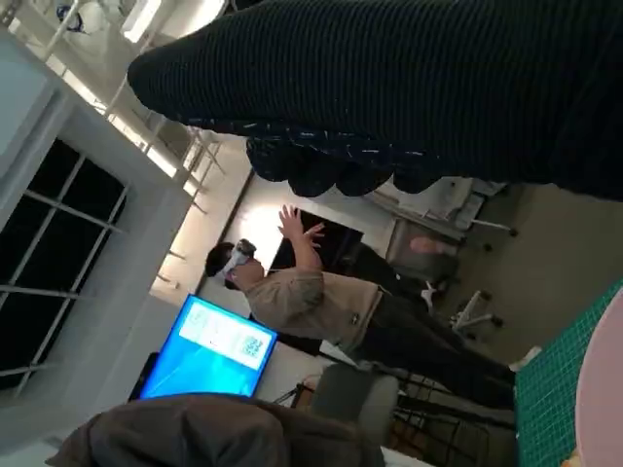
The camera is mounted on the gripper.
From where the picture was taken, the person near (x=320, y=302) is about 5.1 ft away.
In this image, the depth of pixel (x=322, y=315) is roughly 5.1 ft.
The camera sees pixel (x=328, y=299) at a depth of 5.1 ft.
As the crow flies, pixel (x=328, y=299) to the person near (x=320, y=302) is 0.1 ft.
